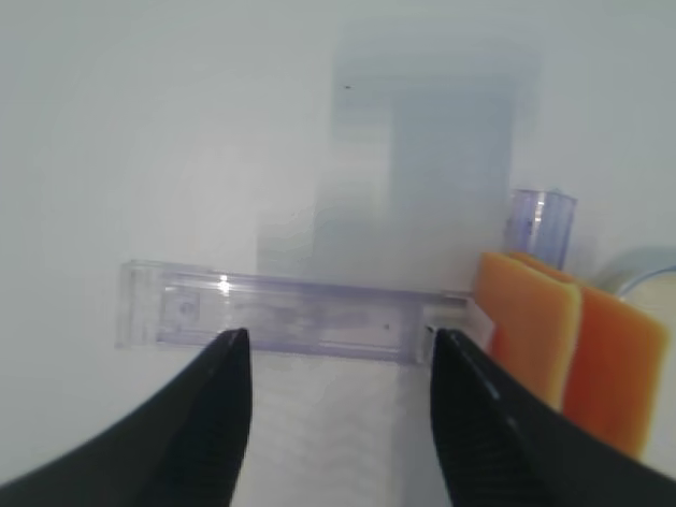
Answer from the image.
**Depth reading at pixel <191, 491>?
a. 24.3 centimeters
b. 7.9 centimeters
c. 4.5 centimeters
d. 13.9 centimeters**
b

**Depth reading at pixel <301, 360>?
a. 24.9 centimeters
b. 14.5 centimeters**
a

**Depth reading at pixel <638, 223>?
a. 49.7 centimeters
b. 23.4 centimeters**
b

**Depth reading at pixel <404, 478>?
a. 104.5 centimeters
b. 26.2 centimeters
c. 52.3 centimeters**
b

